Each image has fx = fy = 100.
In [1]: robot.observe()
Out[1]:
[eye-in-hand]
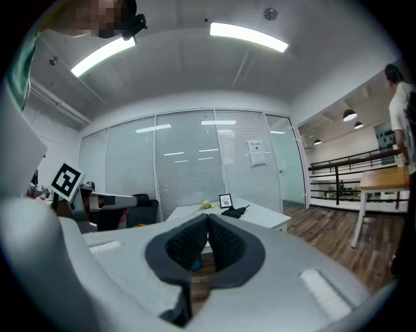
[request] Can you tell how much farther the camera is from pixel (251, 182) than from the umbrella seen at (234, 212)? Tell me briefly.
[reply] Just about 83 centimetres.
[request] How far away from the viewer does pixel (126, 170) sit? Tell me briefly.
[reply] 141 centimetres.
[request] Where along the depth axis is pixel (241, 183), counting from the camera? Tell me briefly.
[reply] 160 centimetres, roughly.
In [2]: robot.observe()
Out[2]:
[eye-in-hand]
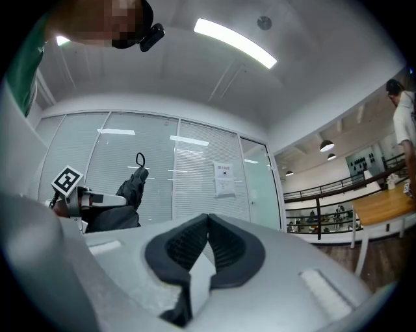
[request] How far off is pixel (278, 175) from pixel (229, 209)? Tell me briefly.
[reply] Estimated: 155 centimetres.
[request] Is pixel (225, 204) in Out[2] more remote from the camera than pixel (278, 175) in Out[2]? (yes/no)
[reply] no
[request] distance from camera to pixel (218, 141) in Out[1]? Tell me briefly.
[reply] Depth: 166 centimetres.
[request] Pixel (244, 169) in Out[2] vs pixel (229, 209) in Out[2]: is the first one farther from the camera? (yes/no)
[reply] yes
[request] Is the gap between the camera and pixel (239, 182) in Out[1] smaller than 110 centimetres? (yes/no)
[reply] no
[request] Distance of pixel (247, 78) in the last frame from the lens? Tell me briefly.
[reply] 168 centimetres from the camera.
